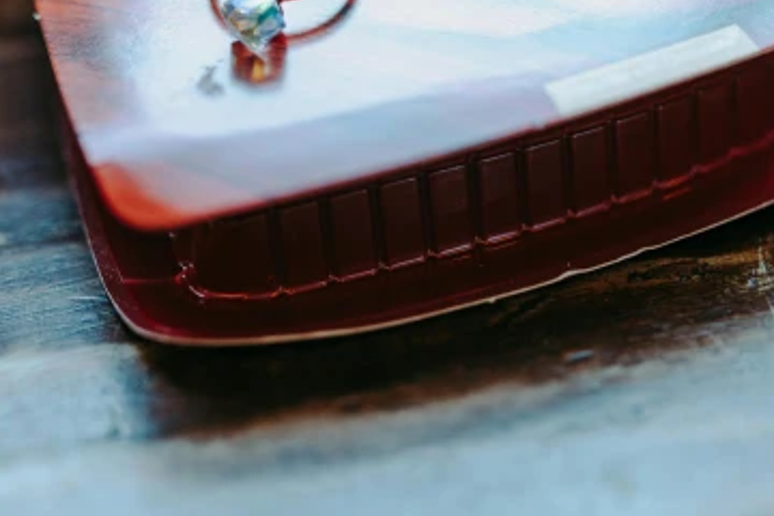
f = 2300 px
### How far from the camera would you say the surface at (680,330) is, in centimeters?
27.3

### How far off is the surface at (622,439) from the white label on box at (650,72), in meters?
0.045

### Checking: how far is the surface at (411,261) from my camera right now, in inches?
11.0

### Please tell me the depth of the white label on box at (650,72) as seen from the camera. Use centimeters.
27.6

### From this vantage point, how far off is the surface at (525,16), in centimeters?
28.7

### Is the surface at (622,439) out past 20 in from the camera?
No.

